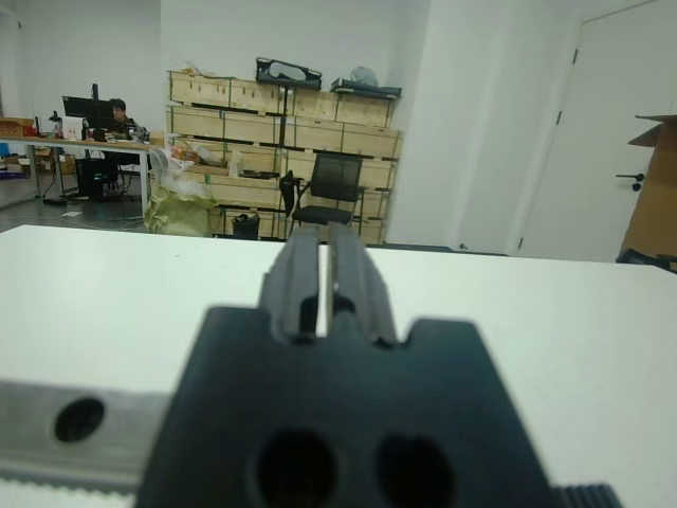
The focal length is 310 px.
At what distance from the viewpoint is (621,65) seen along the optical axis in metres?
2.048

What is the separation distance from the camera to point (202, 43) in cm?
279.2

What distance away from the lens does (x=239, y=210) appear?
265.3 cm

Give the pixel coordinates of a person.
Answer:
[120,111]

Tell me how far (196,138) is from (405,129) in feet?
5.900

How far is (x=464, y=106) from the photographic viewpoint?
101.14 inches

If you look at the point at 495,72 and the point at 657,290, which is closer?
the point at 657,290

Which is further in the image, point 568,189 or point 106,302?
point 568,189

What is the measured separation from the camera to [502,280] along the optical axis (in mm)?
513

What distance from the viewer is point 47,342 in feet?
0.939

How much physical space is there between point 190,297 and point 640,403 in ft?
1.531

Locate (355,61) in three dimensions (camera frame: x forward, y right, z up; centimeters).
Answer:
(305.5, 35.4, 189.6)

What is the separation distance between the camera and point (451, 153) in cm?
269.7

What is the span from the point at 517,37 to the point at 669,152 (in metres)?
1.483

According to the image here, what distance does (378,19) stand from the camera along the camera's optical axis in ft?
9.676

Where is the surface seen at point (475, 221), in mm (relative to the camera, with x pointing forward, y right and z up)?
(2931, 1462, 316)

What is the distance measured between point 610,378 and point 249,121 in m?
2.869
